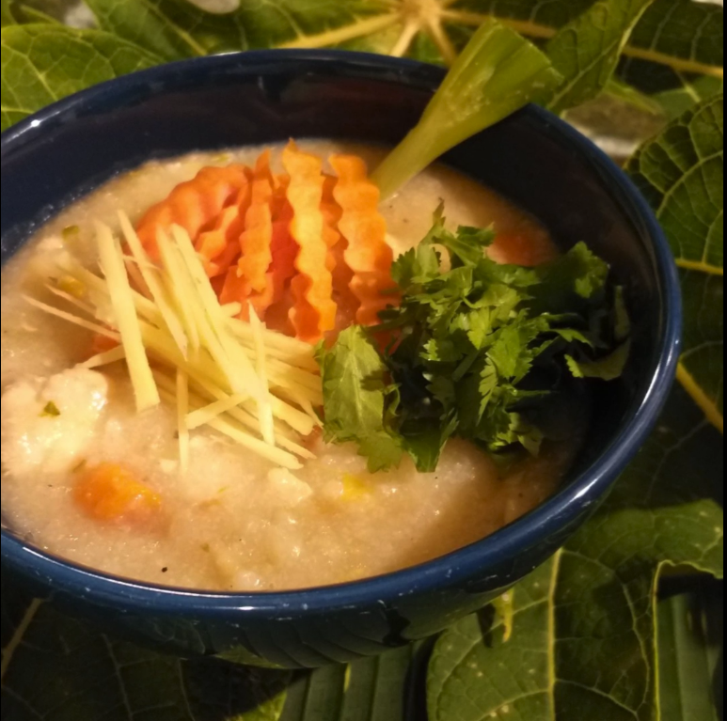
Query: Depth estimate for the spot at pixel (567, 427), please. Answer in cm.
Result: approximately 23.6 cm
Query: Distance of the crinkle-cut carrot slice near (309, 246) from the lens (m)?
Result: approximately 0.245 m
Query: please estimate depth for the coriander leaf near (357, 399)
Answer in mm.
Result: approximately 227 mm
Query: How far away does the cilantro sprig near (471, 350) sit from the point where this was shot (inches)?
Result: approximately 8.8 in
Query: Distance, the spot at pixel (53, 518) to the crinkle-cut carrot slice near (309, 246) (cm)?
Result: approximately 7.4 cm
